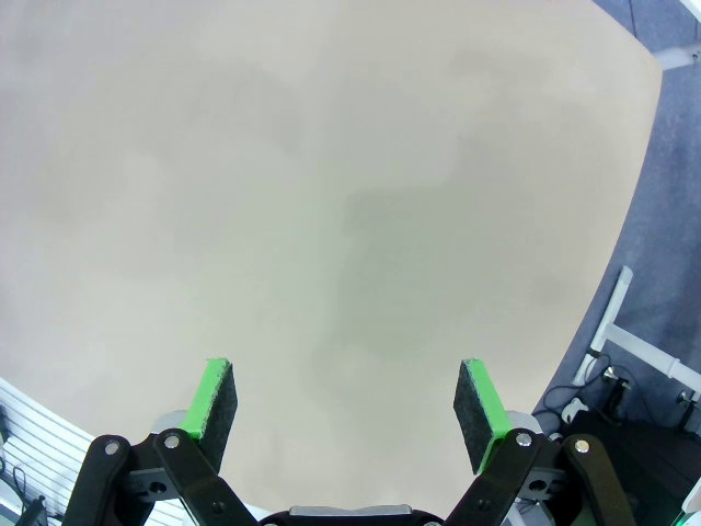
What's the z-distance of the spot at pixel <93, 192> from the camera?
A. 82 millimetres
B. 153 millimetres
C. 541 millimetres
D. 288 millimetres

D.

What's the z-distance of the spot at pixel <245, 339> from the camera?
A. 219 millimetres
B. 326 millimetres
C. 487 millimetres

B.

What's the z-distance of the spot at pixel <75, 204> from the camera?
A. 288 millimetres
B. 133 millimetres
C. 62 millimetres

A.

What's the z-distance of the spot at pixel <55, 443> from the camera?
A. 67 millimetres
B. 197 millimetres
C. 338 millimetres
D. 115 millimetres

C.

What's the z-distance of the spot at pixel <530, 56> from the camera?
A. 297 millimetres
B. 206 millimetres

A.

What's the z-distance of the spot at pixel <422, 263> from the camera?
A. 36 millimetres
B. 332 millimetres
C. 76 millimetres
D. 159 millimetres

B.

